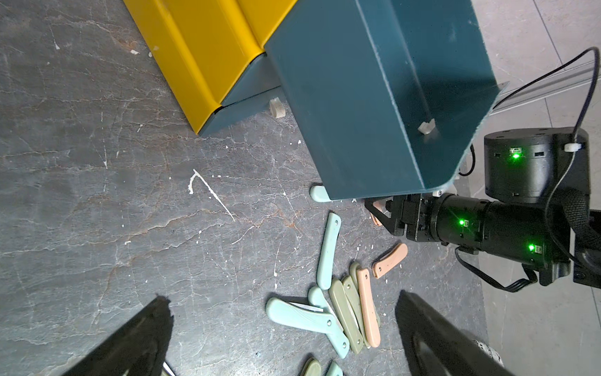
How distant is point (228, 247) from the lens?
0.841 feet

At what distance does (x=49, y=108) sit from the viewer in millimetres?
181

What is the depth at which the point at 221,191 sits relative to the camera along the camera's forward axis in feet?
0.853

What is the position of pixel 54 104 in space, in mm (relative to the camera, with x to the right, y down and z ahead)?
(-208, -66, 183)

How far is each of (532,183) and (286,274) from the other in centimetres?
25.2

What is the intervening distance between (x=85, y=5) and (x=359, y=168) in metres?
0.290

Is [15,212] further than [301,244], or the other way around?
[301,244]

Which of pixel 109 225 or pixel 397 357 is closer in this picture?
pixel 109 225

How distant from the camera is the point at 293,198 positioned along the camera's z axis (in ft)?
1.048

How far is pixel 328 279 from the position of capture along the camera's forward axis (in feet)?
1.064

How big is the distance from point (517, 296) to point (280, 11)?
842 mm

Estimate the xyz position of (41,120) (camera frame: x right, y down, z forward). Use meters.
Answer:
(-0.212, -0.052, 0.177)

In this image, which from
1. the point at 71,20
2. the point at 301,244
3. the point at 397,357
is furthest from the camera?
the point at 397,357

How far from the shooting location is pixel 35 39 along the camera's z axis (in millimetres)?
180

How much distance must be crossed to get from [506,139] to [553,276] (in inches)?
4.67

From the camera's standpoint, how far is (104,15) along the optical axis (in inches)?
8.37

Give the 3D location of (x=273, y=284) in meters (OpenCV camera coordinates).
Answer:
(-0.033, 0.107, 0.283)

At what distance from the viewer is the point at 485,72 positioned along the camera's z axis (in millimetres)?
216

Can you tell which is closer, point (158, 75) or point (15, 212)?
point (15, 212)

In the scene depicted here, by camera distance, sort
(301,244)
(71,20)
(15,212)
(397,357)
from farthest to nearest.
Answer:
1. (397,357)
2. (301,244)
3. (71,20)
4. (15,212)

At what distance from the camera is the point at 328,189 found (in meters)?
0.172

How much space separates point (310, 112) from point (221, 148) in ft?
0.506

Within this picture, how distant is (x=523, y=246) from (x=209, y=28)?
319 millimetres
